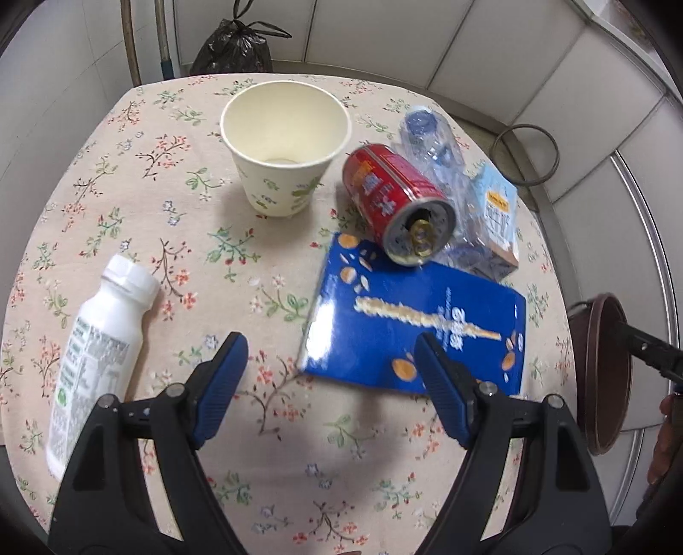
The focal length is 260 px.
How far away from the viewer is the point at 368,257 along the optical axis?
0.538 ft

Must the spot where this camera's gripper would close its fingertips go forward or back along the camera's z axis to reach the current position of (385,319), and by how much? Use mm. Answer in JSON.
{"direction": "forward", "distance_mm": 19}

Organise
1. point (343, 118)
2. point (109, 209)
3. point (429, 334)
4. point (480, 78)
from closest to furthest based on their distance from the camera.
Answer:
point (429, 334) < point (343, 118) < point (109, 209) < point (480, 78)

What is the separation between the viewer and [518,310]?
175 millimetres

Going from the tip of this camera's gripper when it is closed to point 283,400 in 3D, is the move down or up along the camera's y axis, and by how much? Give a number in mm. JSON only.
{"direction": "down", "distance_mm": 45}

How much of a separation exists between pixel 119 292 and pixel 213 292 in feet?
0.21

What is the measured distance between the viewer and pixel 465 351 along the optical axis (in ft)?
0.50

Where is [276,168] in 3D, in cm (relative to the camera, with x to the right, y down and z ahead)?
(-2.5, -4.7, 11.6)

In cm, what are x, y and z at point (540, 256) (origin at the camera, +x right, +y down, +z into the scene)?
(25.3, -1.5, 24.2)

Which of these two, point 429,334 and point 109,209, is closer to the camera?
point 429,334

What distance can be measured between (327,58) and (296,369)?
2.628 feet

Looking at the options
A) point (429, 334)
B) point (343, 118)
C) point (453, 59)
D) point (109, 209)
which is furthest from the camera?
point (453, 59)

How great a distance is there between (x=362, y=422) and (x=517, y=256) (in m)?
0.18

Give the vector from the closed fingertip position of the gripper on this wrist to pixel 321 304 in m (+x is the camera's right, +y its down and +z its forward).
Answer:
(-0.004, -0.015, 0.016)

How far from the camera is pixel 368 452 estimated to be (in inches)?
5.51

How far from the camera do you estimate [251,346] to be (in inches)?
6.04

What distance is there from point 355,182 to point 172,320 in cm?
15.3

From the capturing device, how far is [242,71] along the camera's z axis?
447 millimetres

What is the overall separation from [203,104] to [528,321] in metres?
0.40

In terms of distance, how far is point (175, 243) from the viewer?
0.17 m

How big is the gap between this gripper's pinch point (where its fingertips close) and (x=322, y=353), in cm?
1.2

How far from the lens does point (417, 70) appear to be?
604 millimetres

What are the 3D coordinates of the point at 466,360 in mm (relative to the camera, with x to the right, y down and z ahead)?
(90, 60, 150)

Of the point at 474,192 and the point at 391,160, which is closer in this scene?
the point at 391,160

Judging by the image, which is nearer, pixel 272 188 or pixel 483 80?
pixel 272 188

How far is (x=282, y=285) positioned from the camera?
0.17m

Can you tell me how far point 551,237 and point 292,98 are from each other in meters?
0.91
